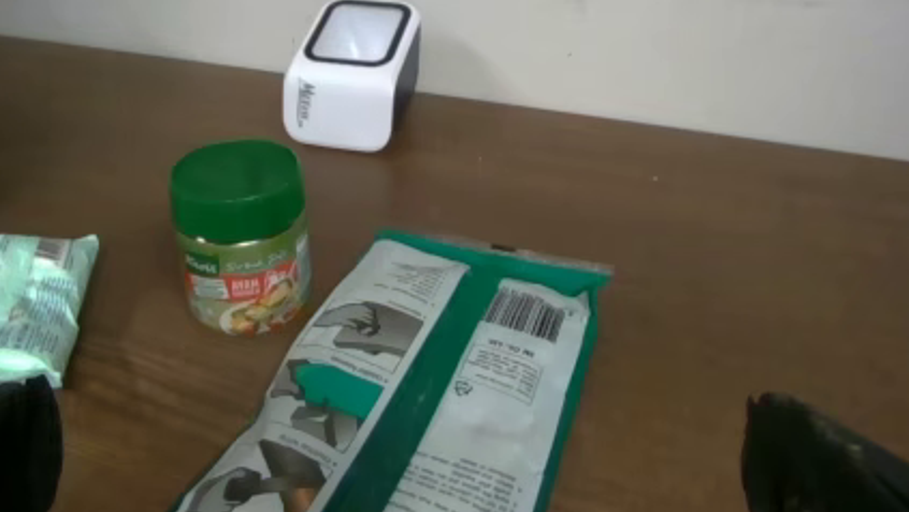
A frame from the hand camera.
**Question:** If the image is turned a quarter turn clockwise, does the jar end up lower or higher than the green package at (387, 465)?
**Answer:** Higher.

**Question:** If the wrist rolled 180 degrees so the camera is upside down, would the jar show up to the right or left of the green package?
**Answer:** Right.

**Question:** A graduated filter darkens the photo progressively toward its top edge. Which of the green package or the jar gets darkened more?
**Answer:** The jar.

